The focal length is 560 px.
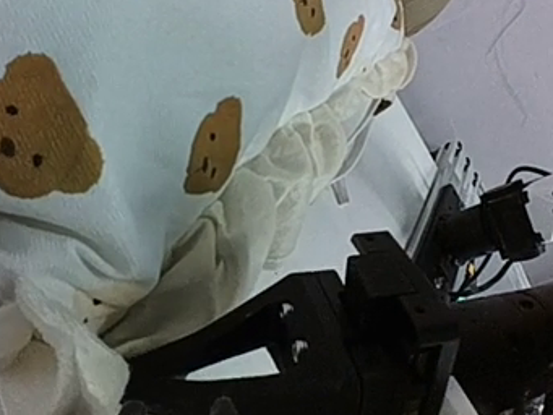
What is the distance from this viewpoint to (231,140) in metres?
0.203

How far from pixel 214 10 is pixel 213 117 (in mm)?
37

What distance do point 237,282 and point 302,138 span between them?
10.2 cm

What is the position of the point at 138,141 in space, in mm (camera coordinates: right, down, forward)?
(-41, -19, 160)

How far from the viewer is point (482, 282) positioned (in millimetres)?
712

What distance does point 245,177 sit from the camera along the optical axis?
0.248 m

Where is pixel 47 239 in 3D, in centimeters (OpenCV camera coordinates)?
(-6.3, 1.0, 14.6)

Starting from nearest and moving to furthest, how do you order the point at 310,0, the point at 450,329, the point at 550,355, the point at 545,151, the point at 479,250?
1. the point at 450,329
2. the point at 550,355
3. the point at 310,0
4. the point at 479,250
5. the point at 545,151

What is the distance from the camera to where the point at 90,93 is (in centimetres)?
14.4

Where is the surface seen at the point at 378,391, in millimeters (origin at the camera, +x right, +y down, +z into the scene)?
(29, 51, 148)

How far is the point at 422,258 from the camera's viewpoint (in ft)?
2.076

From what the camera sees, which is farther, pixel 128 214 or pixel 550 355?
pixel 550 355

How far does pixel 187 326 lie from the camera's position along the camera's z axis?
0.203m

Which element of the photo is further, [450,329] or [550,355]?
[550,355]

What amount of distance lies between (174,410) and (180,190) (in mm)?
73

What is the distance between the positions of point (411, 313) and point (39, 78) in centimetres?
12.1

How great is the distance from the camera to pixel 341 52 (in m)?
0.287

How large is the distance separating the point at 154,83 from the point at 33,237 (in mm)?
59

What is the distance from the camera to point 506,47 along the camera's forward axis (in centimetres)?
70.2

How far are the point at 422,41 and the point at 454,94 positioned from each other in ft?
0.296

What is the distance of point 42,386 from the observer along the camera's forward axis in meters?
0.127

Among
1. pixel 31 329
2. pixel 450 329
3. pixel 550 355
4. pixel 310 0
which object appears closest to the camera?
pixel 31 329

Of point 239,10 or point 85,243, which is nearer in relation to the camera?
point 85,243
